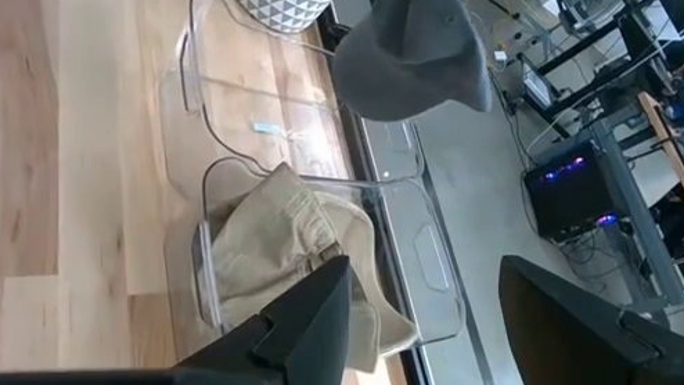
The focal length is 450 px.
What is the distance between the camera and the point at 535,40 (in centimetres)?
444.7

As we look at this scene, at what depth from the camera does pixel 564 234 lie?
2926mm

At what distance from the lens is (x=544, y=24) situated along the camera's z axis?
447.0 cm

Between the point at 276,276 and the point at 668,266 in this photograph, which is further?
the point at 668,266

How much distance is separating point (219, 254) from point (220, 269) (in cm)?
1.2

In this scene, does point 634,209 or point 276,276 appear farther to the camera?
point 634,209

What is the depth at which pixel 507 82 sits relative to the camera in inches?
153.34

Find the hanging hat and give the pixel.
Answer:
(410, 36)

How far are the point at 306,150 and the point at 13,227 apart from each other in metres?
0.299

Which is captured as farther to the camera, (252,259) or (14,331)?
(252,259)

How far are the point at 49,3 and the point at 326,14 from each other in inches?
14.01

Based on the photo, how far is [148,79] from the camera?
0.463 m

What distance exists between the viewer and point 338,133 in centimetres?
61.0

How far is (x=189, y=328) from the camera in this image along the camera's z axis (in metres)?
0.372

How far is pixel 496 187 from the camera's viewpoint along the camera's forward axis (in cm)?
293.2

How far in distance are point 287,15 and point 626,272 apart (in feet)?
11.007

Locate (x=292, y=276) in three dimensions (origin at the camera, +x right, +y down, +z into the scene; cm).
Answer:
(-4.4, 7.7, 42.1)

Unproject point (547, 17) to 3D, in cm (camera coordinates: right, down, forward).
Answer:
(211.4, -180.4, 442.5)
